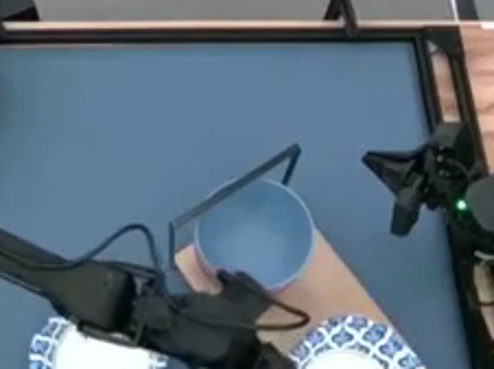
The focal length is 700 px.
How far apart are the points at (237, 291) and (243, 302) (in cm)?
2.3
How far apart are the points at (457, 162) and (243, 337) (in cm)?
30.6
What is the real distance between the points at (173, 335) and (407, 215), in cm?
31.7
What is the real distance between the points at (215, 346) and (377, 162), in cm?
35.9
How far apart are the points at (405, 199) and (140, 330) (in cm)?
33.9
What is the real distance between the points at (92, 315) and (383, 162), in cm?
42.1
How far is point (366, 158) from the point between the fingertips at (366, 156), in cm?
1.3
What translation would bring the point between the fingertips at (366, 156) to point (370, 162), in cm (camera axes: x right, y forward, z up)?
0.1, -1.6, -0.8
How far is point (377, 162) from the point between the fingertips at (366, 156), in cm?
2.8
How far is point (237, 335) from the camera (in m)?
0.74
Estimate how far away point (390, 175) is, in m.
0.88
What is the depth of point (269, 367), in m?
0.68
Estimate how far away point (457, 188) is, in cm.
81.6
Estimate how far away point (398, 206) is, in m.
0.79
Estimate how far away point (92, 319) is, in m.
0.69
